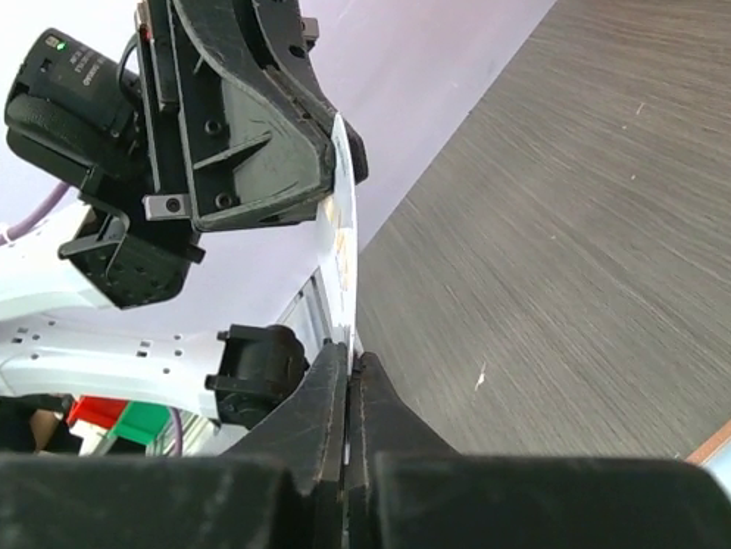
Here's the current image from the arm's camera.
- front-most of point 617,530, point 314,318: Point 617,530.
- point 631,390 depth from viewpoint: 13.4 inches.
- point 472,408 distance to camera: 17.4 inches.
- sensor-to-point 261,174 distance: 8.1 inches.
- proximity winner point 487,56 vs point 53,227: Point 53,227.
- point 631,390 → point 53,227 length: 14.8 inches.
